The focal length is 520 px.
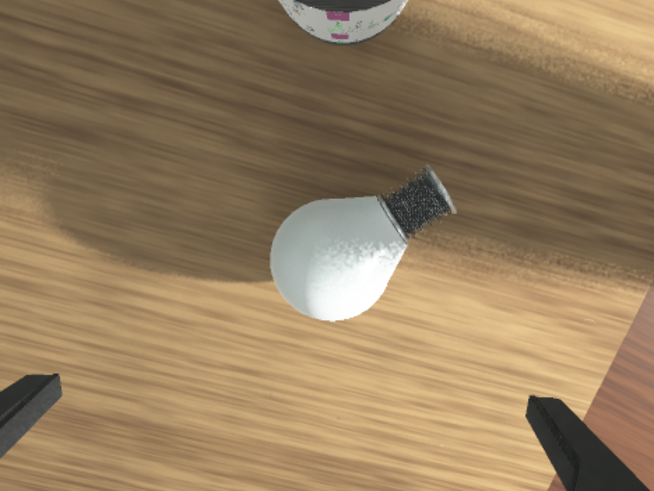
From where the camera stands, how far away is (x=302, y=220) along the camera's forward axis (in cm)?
21.9

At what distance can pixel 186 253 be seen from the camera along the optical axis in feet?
0.876

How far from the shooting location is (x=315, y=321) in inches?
10.81

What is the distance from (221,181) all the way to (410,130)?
0.306ft

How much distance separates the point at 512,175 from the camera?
0.822 ft

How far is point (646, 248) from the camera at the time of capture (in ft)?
0.846

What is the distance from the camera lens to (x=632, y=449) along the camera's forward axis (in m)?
0.292

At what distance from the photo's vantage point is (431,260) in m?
0.264

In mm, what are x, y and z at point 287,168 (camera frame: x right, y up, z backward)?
(-19, 36, -254)

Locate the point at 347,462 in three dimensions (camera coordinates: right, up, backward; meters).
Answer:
(0.012, -0.127, -0.298)

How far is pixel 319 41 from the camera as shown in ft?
0.781
